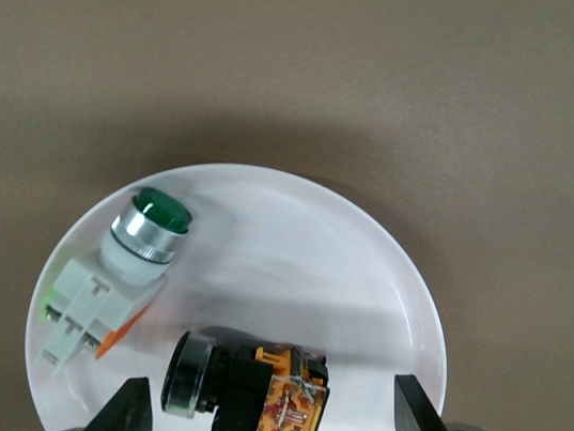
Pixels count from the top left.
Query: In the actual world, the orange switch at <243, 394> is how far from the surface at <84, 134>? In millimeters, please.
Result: 131 millimetres
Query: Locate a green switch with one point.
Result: <115, 285>
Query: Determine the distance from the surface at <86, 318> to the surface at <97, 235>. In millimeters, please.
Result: 34 millimetres
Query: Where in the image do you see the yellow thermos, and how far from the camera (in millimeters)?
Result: not found
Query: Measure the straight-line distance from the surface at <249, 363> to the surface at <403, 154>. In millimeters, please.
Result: 110 millimetres
